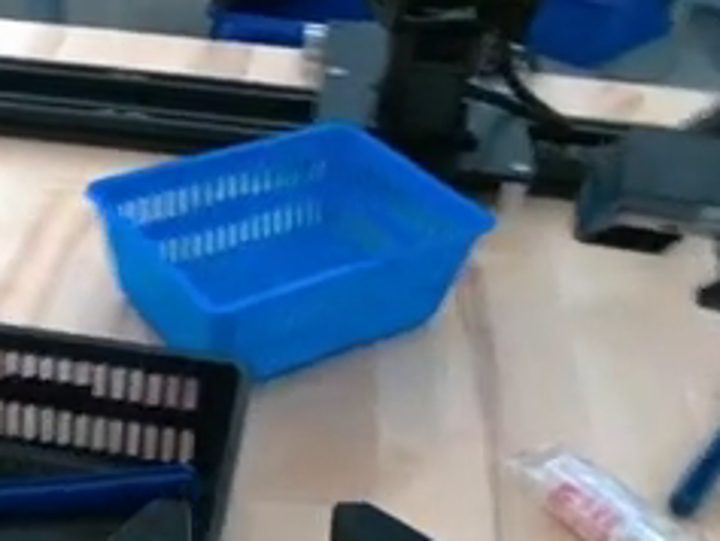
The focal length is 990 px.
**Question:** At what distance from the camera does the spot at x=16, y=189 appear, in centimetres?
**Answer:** 53.4 centimetres.

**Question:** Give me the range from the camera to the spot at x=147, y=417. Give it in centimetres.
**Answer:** 36.2 centimetres.

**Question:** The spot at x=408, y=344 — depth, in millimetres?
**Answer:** 468 millimetres.

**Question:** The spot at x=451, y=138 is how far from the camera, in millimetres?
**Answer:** 591 millimetres.

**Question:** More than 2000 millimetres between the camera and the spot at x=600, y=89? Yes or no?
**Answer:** No.

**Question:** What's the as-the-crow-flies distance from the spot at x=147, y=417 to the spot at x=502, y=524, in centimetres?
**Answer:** 14.1 centimetres.

